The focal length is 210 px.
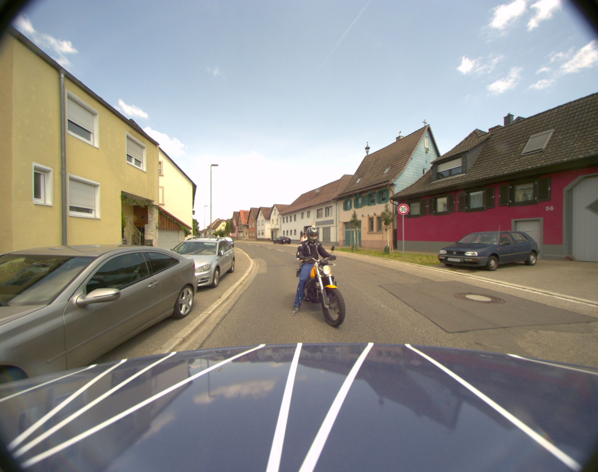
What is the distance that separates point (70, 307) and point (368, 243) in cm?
2150

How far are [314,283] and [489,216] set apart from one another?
13.6 metres

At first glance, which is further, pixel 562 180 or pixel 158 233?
pixel 158 233

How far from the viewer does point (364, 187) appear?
2232 cm

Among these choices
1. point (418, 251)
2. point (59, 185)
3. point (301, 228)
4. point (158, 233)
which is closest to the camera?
point (59, 185)

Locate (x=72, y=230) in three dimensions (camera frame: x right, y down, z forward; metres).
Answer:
(-7.69, -0.28, 7.08)

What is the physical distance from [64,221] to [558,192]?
64.8ft

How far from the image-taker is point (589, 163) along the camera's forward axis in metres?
8.46

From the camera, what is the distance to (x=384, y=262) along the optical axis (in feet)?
37.9

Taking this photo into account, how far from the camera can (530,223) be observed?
418 inches

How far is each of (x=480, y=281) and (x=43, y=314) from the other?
9.33 m

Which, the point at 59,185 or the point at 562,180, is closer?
the point at 59,185

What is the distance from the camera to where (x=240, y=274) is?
9375mm

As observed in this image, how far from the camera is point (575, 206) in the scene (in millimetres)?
9316

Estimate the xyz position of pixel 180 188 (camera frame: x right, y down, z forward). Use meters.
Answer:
(-12.26, -5.14, 21.50)

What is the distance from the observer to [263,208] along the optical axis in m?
58.4

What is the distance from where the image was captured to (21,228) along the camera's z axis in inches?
224

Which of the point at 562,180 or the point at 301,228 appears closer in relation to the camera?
the point at 562,180

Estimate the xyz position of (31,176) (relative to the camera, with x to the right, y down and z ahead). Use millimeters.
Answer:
(-7632, -1742, 5960)

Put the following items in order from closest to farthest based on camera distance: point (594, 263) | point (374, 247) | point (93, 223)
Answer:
point (93, 223), point (594, 263), point (374, 247)

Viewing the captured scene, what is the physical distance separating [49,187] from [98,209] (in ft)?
6.11

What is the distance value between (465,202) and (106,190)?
18781 mm

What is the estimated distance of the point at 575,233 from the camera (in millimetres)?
9324
